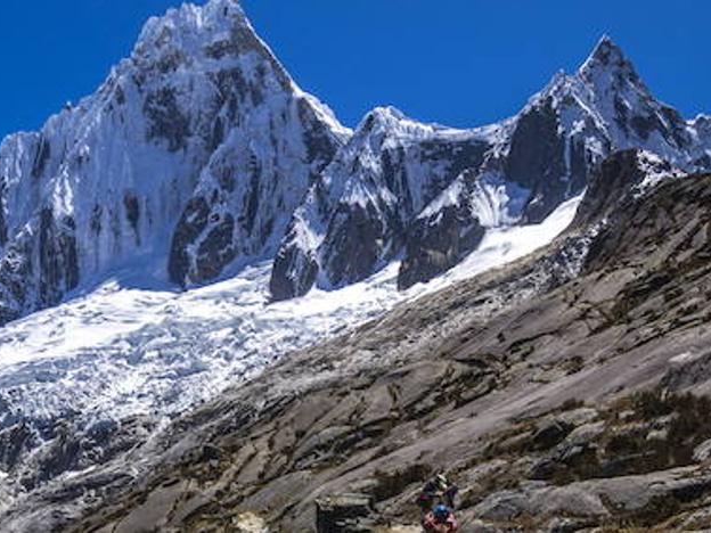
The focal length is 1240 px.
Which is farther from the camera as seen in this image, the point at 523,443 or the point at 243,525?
the point at 243,525

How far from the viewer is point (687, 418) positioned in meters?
40.5

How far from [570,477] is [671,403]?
6090mm

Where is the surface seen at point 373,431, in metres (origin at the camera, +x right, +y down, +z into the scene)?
(1.10, 10.29, 77.56)

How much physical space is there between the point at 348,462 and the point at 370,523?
2638 centimetres

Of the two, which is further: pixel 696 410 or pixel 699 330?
pixel 699 330

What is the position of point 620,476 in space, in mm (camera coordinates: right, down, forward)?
(7747, 6158, 36752)

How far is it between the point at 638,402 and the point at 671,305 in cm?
2455

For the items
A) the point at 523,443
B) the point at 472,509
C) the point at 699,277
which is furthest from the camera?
the point at 699,277

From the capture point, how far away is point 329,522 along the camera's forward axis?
40362 millimetres

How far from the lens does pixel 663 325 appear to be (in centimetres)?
6336

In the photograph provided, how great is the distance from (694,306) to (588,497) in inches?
1276

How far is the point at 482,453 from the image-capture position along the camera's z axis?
5122cm

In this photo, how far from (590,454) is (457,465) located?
35.8 feet

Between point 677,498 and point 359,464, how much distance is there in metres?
33.0

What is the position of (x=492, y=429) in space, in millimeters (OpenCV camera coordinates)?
(6122, 7304, 55721)

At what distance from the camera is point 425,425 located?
70026 millimetres

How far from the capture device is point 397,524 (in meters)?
41.3

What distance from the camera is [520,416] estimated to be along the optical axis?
2220 inches

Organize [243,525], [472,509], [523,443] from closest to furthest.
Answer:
[472,509] → [523,443] → [243,525]

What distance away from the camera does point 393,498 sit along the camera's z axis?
51549 mm

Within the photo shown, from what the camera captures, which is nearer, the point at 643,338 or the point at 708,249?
the point at 643,338

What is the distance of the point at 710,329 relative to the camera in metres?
54.4
